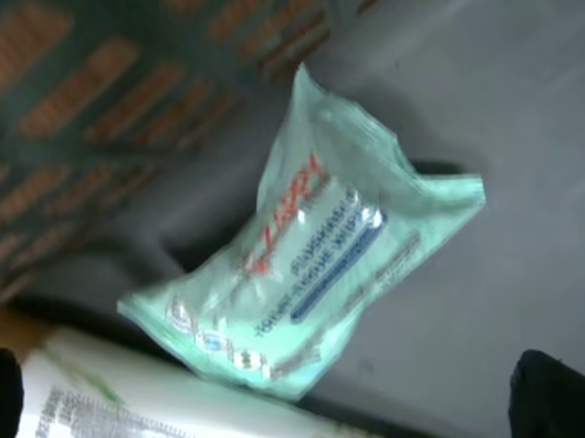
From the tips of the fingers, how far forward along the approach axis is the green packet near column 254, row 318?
2.7in
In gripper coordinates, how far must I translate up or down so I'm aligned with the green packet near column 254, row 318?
down by 1.6in
